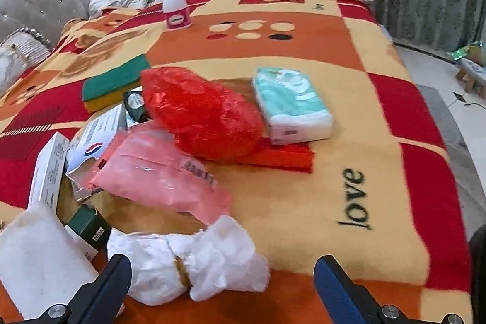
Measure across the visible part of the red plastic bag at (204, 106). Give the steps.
Actual size ≈ 5.1 cm
Endpoints: (183, 149), (218, 82)
Apparent size = √((218 - 183)² + (149 - 82)²) = 76 px
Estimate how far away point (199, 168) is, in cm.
17.4
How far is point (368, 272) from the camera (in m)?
0.13
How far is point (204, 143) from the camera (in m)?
0.16
